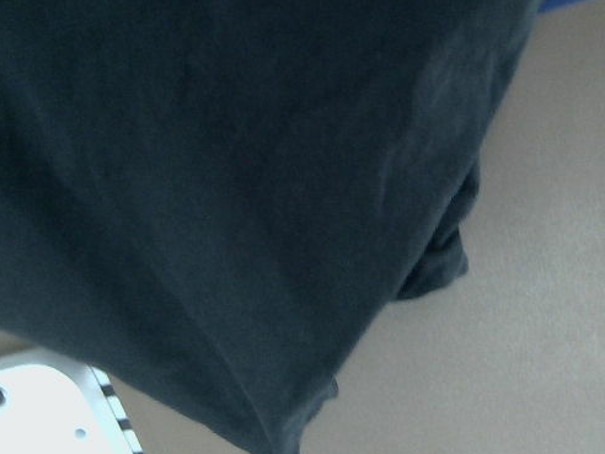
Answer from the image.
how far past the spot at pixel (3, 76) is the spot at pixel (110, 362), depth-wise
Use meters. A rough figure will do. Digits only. 0.03
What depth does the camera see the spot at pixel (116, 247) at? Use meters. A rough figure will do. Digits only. 0.22
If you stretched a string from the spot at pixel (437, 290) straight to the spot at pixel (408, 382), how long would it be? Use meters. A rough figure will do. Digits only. 0.05
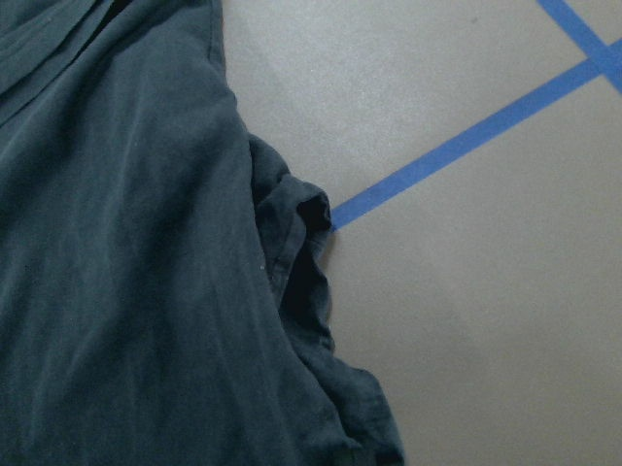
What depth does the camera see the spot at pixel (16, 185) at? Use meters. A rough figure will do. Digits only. 0.23
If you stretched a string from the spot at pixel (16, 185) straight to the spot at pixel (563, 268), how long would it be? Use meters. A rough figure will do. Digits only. 0.26
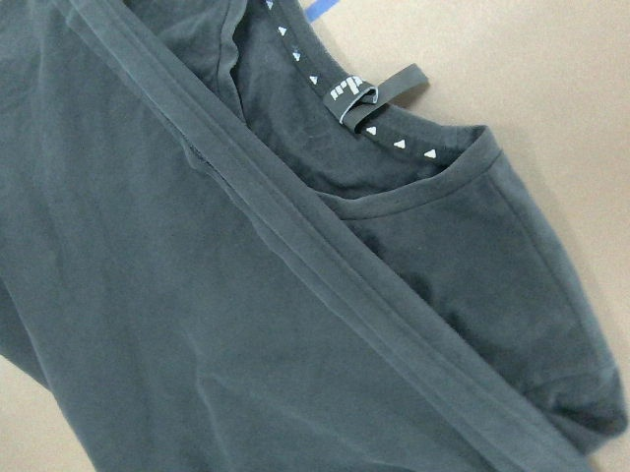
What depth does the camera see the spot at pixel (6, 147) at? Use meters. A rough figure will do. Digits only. 0.37
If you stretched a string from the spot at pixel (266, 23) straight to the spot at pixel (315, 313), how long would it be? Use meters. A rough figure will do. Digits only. 0.20
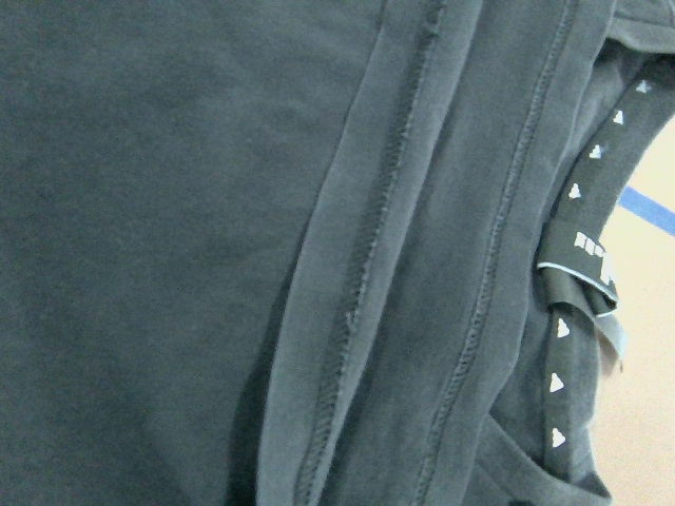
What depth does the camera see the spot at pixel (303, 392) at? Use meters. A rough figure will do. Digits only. 0.15
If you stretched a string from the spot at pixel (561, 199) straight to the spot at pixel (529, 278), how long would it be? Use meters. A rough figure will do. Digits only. 0.04
